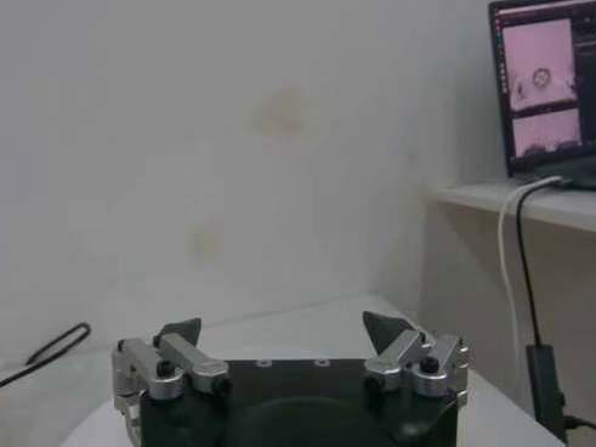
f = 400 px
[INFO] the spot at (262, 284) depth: 67.6 cm
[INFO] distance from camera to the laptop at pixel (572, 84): 66.2 cm
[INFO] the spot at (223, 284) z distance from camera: 65.9 cm
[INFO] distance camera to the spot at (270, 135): 64.4 cm
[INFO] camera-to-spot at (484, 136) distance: 73.8 cm
